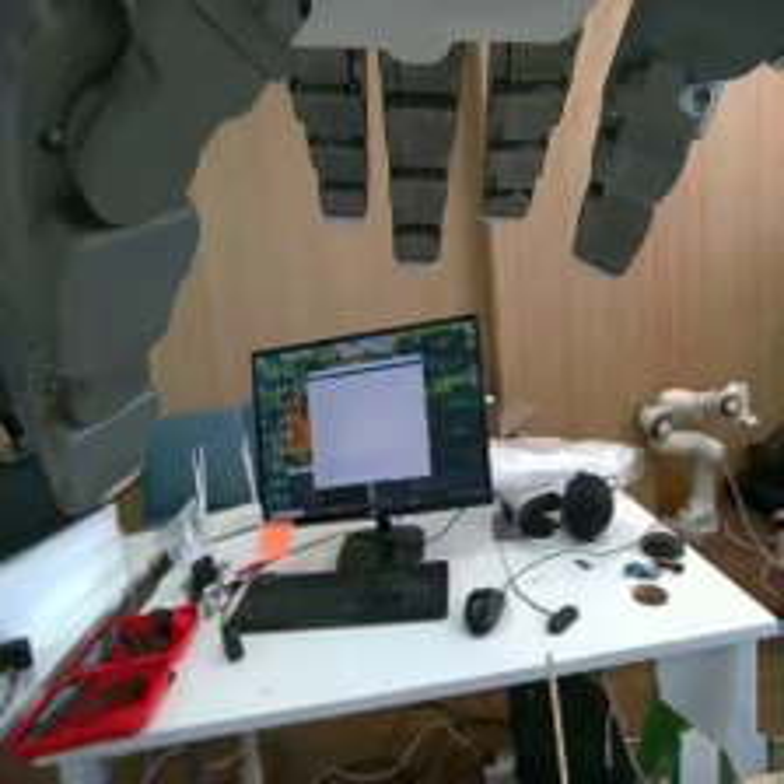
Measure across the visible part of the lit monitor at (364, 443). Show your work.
Physical span ≈ 52.3 cm
Opposite edges: (261, 450), (485, 437)
Apparent span = √((485 − 261)² + (450 − 437)²) = 224 px
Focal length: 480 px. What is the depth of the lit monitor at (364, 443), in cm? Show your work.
Distance = focal length × physical span ÷ apparent span = 480 × 52.3 ÷ 224 = 112.1 cm
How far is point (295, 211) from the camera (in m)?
2.72
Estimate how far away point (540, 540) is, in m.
1.08
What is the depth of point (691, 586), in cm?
85.9
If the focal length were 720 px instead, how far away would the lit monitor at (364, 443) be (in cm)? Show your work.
Distance = focal length × physical span ÷ apparent span = 720 × 52.3 ÷ 224 = 168.1 cm
